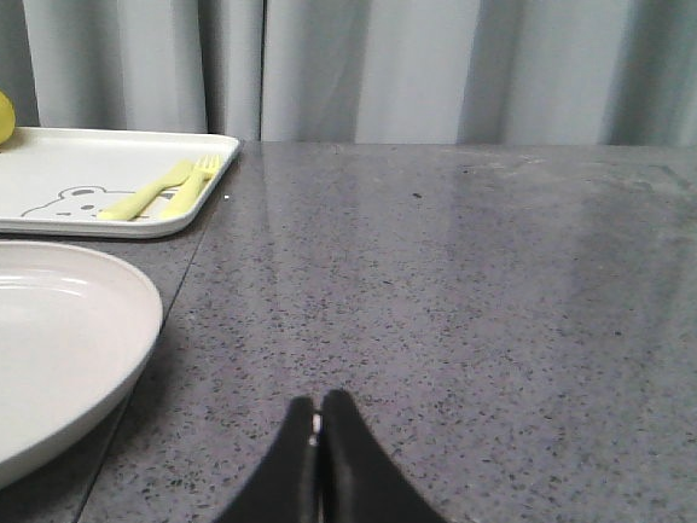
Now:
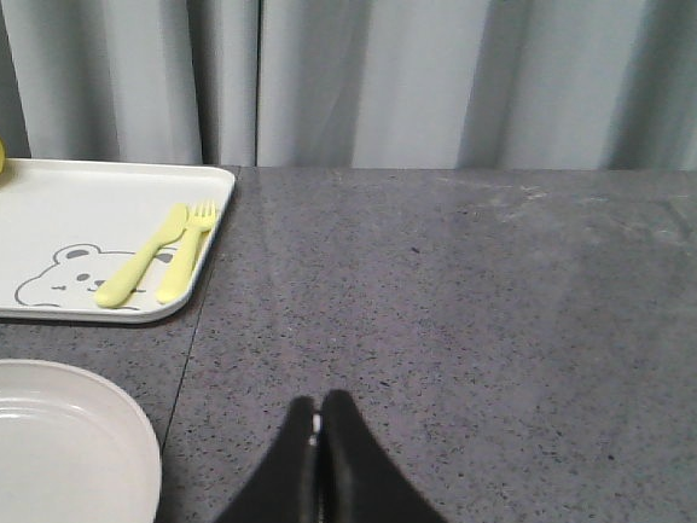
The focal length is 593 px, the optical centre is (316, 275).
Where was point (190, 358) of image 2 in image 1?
[192, 263]
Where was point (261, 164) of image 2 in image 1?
[265, 139]
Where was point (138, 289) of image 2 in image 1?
[141, 215]
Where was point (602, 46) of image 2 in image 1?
[594, 21]
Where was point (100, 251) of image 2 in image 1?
[105, 191]
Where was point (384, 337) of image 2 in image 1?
[387, 251]
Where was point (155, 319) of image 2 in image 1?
[157, 234]
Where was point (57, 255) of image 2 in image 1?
[63, 193]
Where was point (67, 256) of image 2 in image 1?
[72, 194]
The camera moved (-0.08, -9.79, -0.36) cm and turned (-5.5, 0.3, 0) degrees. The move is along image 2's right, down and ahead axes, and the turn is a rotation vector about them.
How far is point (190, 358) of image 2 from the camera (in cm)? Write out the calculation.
In image 1: (192, 263)
Lens distortion: small
With the camera's turn undone = (192, 263) rotated by (5.5, -0.3, 0) degrees = (188, 206)
Shift in y = 206 - 358 = -152 px
Pixels from centre = 206 - 275 = -69 px
Depth = (focal length · move down - pixels from centre · move ahead) / shift = (593 · (-9.79) - (-69) · (-0.36)) / (-152) = (-5805.47 - 24.84) / (-152) = -5830.31 / (-152) = 38.4 cm
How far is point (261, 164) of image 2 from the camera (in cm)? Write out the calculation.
In image 1: (265, 139)
Lens distortion: small
With the camera's turn undone = (265, 139) rotated by (5.5, -0.3, 0) degrees = (260, 77)
Shift in y = 77 - 164 = -87 px
Pixels from centre = 77 - 275 = -198 px
Depth = (focal length · move down - pixels from centre · move ahead) / shift = (593 · (-9.79) - (-198) · (-0.36)) / (-87) = (-5805.47 - 71.28) / (-87) = -5876.75 / (-87) = 67.5 cm
